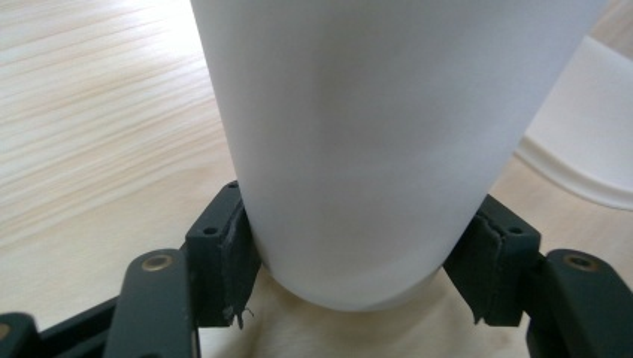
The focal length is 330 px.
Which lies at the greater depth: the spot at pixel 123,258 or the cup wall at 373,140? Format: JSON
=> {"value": "spot at pixel 123,258"}
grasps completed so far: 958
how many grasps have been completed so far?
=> 958 grasps
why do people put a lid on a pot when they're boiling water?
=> the lid traps heat and steam, so the water boils faster and uses less energy.
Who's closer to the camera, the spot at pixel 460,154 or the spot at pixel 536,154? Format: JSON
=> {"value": "spot at pixel 460,154"}
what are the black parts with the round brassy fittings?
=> they're the fingers of the gripper.
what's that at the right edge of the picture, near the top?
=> it's part of a smooth white item with a curved rim, but too little of it shows to say exactly what it is.
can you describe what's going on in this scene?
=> a plain white tapered container, probably a cup, sits between two black gripper fingers. below it is a pale surface with a wood grain, and part of another white item shows off to the side.
